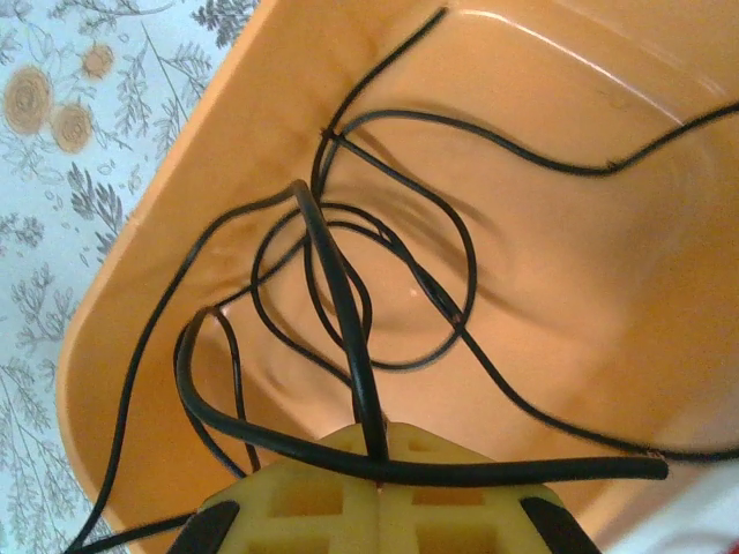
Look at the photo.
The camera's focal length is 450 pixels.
Depth of the surface at (609, 146) from the viewer?
=> ~162 mm
Depth of the surface at (221, 442) from the viewer?
=> ~194 mm
Depth of the surface at (427, 197) from the viewer?
=> ~181 mm
Depth of the surface at (106, 284) from the viewer?
=> ~154 mm
Depth of the surface at (380, 180) from the viewer?
=> ~190 mm
